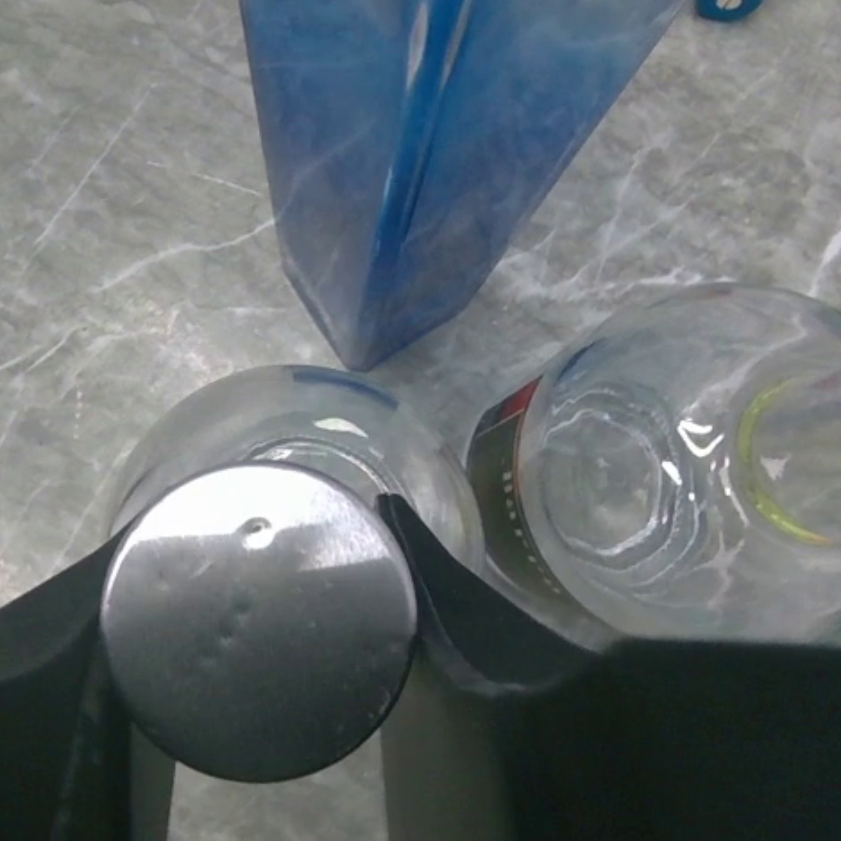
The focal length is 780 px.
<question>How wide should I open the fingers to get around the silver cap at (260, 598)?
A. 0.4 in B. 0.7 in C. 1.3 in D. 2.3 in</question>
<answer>C</answer>
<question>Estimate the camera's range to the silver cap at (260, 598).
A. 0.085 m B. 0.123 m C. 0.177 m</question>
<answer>A</answer>
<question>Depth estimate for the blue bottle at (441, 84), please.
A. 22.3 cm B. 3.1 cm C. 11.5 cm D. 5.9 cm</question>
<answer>C</answer>
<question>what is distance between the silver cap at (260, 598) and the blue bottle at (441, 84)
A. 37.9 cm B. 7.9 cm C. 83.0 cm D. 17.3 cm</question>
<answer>B</answer>
